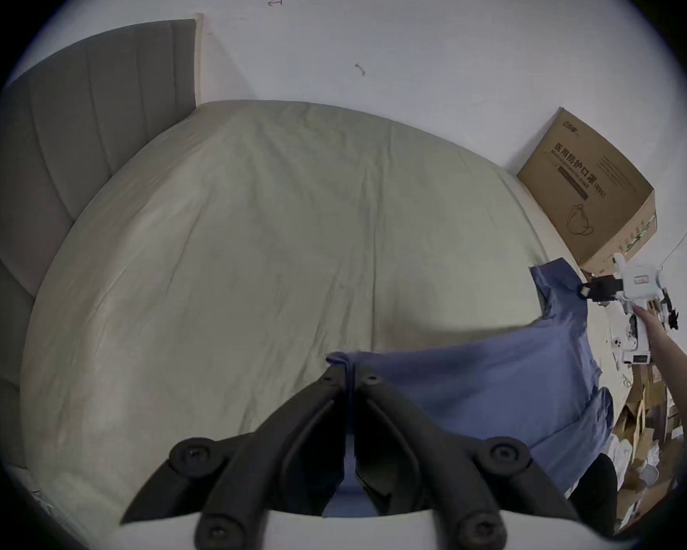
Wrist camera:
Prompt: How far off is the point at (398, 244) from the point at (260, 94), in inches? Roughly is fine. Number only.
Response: 32

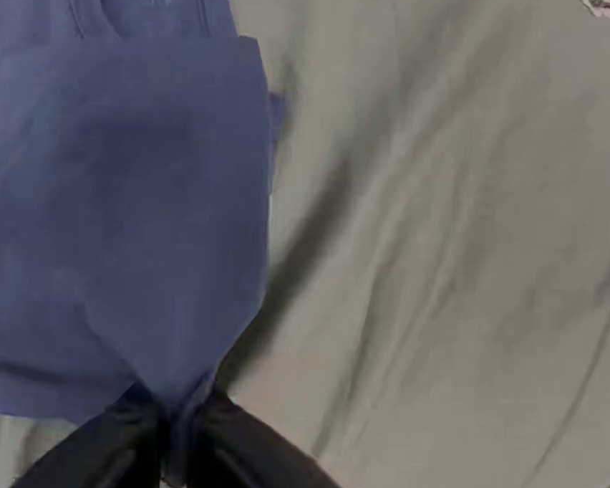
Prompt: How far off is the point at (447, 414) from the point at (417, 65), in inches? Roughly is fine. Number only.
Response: 6

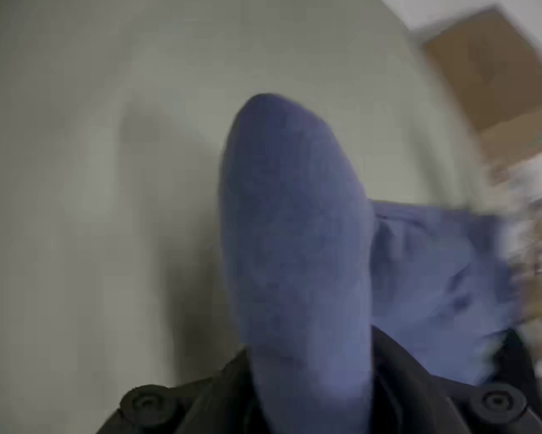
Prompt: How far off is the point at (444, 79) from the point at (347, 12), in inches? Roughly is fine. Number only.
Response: 34

